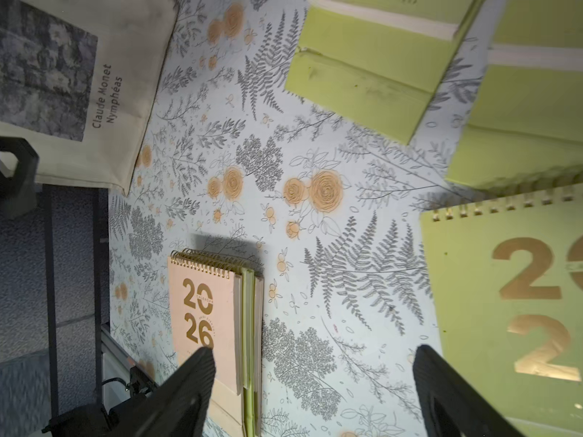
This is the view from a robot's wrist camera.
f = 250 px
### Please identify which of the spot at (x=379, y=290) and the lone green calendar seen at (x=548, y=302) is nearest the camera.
The lone green calendar seen at (x=548, y=302)

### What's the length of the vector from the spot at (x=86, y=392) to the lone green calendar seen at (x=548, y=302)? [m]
0.981 metres

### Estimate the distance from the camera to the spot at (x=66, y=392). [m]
0.667 metres

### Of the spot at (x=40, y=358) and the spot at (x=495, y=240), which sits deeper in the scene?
The spot at (x=40, y=358)

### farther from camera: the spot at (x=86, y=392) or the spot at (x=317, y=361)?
The spot at (x=86, y=392)

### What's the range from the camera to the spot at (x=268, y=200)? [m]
0.298 metres

